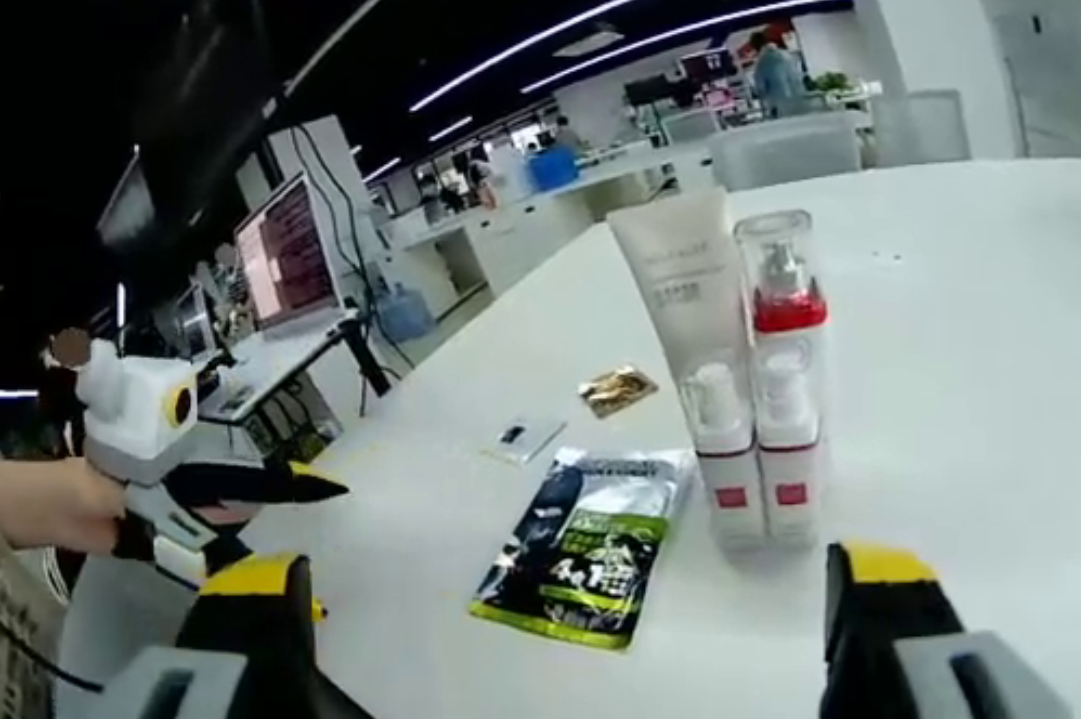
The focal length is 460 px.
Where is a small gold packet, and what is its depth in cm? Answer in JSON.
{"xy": [622, 386], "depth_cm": 43.8}
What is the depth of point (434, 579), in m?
0.294
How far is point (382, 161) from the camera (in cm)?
514.7
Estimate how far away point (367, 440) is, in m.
0.548
